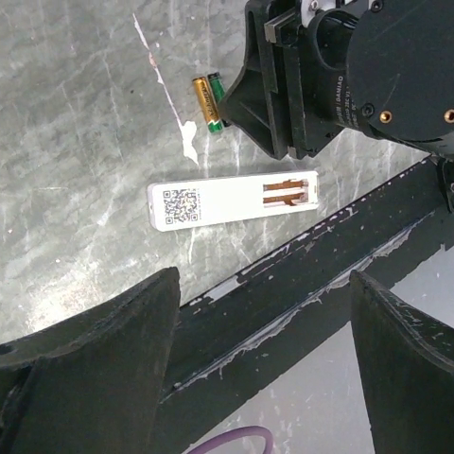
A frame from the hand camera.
<question>Is the green battery @ column 215, row 82 left or right of the robot hand?</question>
<answer>left</answer>
<question>Please estimate how far the green battery @ column 215, row 82 lies ahead of the gripper tips along its pointing axis. Report lengths in centimeters. A rough figure will do. Don't use digits.</question>
<answer>twenty-one centimetres</answer>
